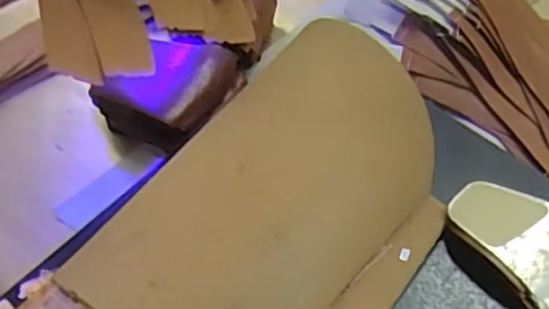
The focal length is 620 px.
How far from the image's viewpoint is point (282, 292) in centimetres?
29.9

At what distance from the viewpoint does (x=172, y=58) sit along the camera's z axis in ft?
1.473

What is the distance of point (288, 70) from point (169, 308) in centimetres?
12.9

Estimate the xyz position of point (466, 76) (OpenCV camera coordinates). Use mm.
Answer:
(146, -59, 460)

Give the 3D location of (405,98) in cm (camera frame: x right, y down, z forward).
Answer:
(6.7, -2.9, 31.3)

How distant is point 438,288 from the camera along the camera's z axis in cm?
37.8

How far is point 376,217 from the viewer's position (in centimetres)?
35.2

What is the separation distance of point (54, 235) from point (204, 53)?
0.531 feet

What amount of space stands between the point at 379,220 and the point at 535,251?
0.095 metres

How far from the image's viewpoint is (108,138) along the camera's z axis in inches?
19.71

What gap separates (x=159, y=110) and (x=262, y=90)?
13.3cm

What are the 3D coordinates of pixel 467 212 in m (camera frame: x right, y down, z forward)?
(0.119, 0.036, 0.368)

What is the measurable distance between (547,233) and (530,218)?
13 mm

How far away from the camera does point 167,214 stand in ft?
0.939

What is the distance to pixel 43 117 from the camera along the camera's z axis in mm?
526

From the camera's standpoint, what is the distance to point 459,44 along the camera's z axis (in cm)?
45.7

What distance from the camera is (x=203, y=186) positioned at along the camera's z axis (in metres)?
0.292
